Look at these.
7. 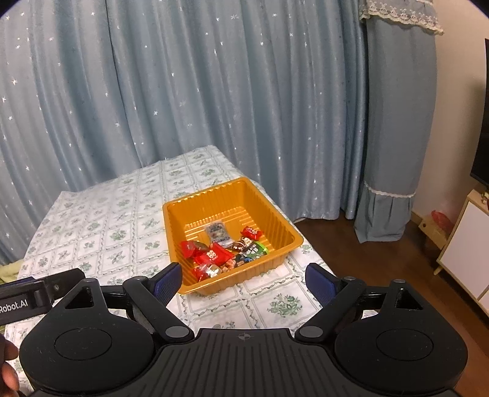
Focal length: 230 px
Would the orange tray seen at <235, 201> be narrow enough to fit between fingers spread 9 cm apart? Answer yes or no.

No

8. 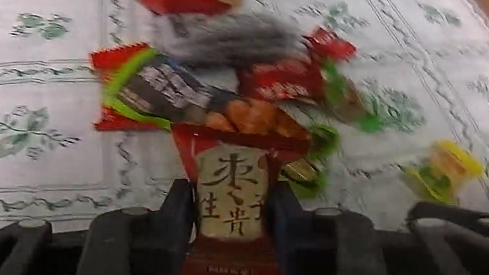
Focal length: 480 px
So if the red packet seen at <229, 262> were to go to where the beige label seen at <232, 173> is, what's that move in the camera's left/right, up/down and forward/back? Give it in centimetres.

Right 0.1 cm, up 2.5 cm, forward 1.0 cm

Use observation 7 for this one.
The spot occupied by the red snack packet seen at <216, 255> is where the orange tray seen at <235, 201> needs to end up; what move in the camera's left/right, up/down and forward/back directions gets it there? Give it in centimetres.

Left 2.8 cm, down 10.2 cm, back 16.3 cm

